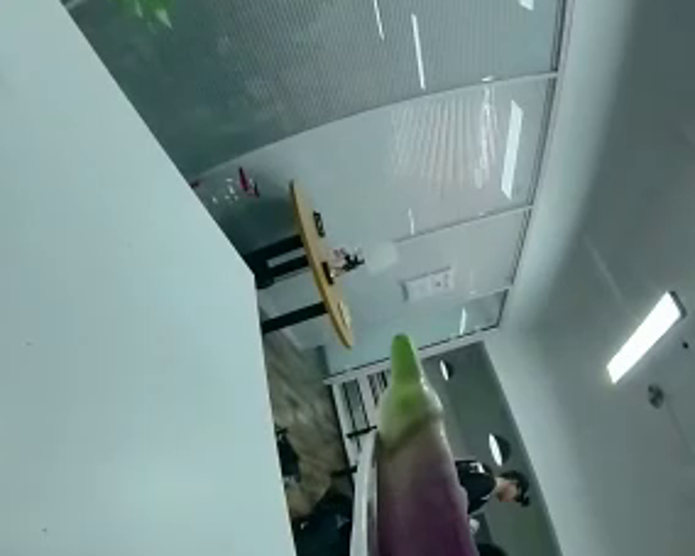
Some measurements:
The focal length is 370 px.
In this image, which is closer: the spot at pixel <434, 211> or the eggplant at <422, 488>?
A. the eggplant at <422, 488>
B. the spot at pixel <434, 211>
A.
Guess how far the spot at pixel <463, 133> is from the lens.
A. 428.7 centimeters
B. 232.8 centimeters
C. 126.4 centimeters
B.
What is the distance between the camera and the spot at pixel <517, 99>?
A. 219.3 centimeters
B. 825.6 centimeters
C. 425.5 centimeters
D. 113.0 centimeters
A.
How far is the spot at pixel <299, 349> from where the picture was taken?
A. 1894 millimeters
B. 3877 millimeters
B.
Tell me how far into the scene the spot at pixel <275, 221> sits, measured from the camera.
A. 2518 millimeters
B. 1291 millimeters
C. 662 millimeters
A.
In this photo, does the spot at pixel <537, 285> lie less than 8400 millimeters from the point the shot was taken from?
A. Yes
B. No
A.
